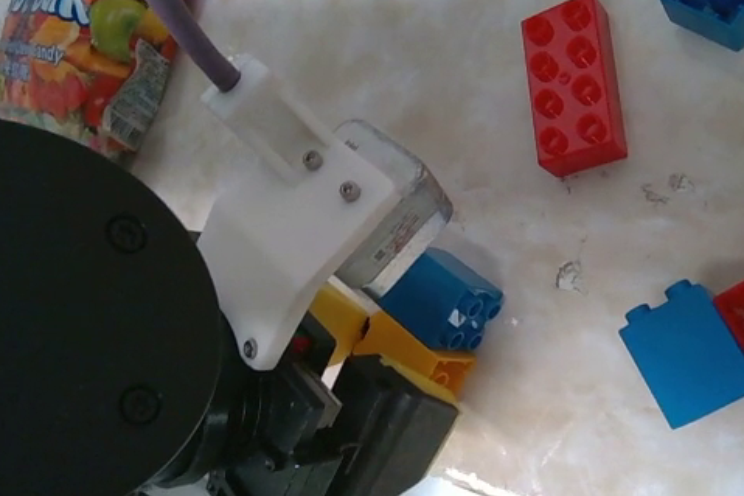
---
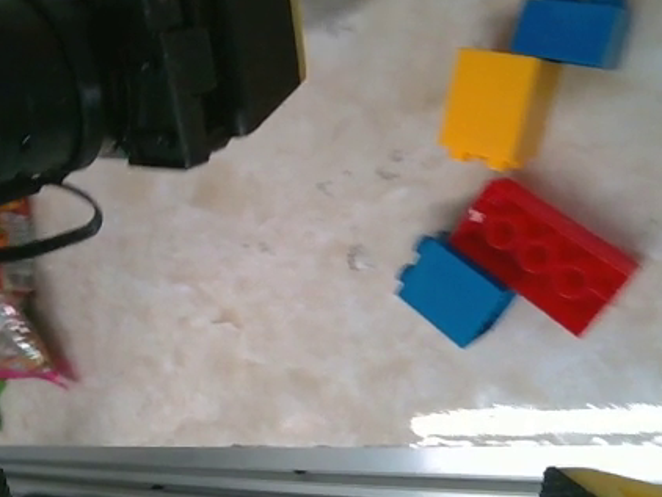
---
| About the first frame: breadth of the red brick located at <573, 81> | 3.4 cm. |
